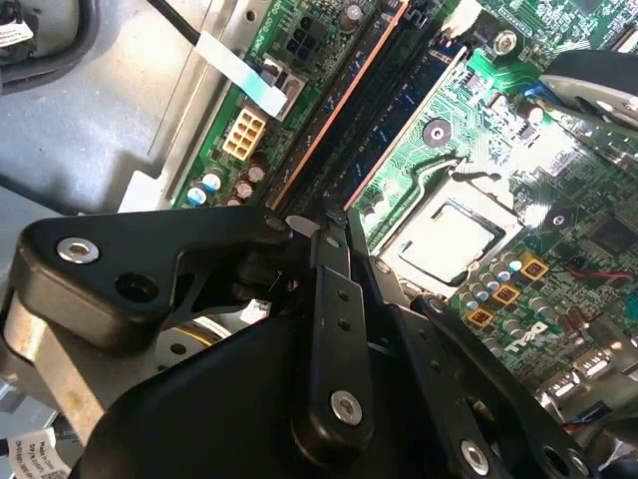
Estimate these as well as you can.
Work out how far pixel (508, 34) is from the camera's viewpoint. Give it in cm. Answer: 14.3
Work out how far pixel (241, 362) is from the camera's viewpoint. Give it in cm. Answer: 7.2
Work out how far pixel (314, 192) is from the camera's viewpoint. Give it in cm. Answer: 16.9
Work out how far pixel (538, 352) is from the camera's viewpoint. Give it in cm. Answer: 22.9
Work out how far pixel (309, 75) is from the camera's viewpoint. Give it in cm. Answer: 14.9
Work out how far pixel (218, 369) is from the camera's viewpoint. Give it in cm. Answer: 6.8
